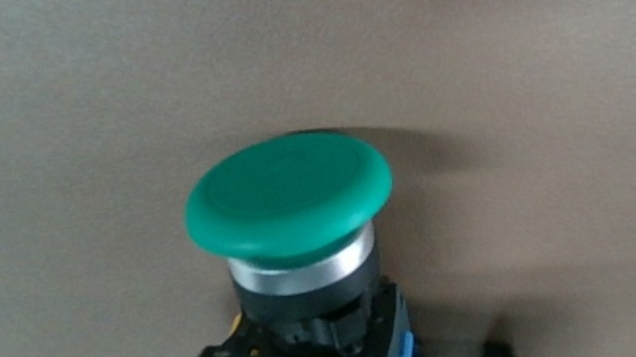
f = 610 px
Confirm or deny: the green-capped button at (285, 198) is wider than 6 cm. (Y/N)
N

